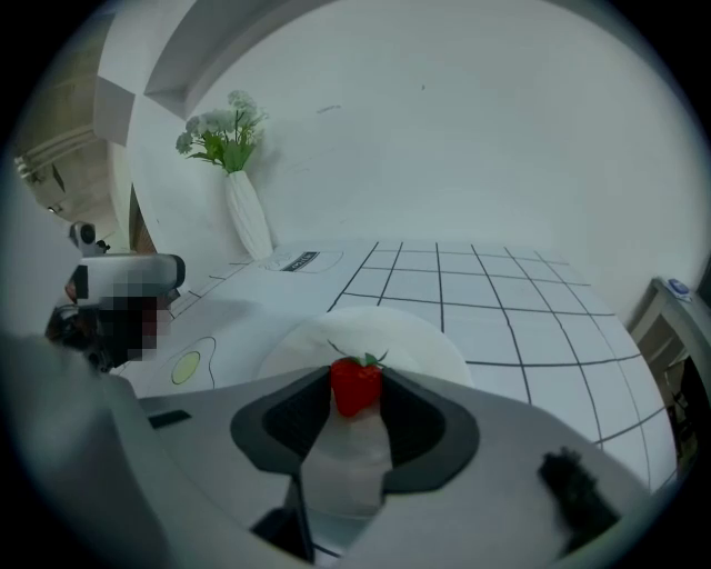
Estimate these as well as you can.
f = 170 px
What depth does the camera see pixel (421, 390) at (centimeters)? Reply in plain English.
Around 7.1 cm.
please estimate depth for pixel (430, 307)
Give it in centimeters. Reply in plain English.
About 16.7 cm.
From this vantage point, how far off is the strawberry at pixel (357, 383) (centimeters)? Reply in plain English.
9.8 cm, roughly.
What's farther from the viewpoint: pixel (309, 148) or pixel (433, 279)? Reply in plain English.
I think pixel (309, 148).
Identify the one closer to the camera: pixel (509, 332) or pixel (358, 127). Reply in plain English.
Pixel (509, 332).
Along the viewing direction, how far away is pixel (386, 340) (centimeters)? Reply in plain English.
13.7 cm from the camera.
